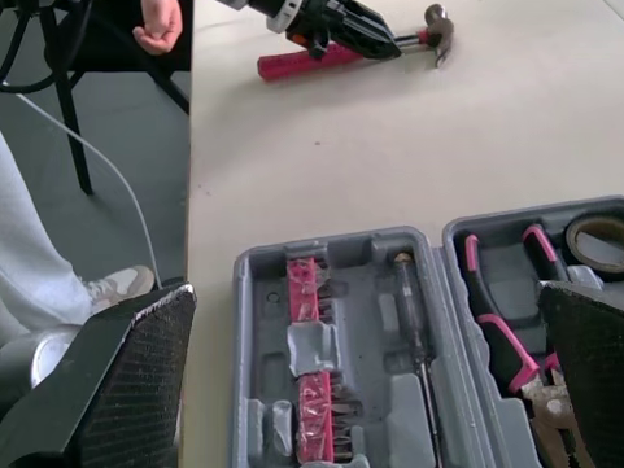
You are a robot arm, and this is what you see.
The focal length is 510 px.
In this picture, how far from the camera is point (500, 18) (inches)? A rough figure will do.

Point (500, 18) has a depth from the camera of 19 inches.

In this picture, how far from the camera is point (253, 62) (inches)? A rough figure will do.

Point (253, 62) has a depth from the camera of 20 inches.

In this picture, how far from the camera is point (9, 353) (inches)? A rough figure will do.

Point (9, 353) has a depth from the camera of 15 inches.

